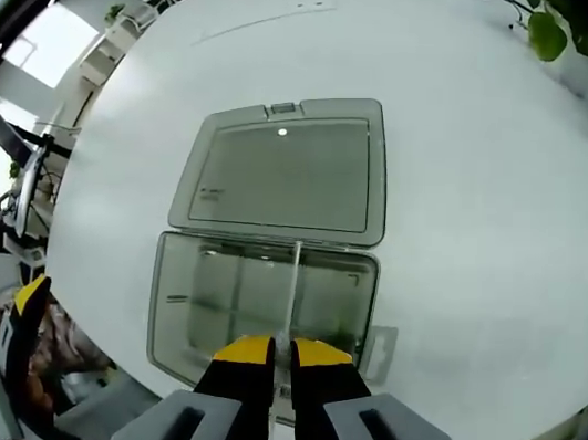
- Judging from the image, how far is the surface at (x=262, y=265) from the surface at (x=267, y=344)? A rough figure will do. Write numbers in words.
- ninety-one millimetres
- what depth is the box at (x=194, y=296) at
A rough figure will do. Write numbers in words.
- one hundred ninety-two millimetres
- Depth of the surface at (x=423, y=299) from the viewer? A rough figure will do. Write numbers in words.
- one hundred forty-one millimetres
- The surface at (x=267, y=344) — depth? A rough figure will do. Write numbers in words.
- ninety-two millimetres
- Estimate the camera's range to the surface at (x=467, y=291). A rough figure will do. Write numbers in words.
- one hundred thirty-one millimetres
